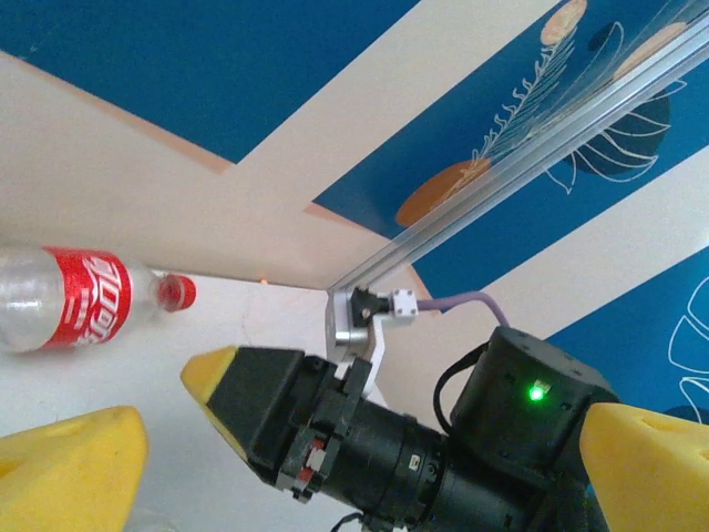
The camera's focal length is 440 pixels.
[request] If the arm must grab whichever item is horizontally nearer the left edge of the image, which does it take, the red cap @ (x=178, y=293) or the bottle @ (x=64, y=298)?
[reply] the bottle
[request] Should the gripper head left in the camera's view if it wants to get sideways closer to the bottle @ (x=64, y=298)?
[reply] yes
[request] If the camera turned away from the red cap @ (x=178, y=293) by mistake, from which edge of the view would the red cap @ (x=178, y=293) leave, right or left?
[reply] left
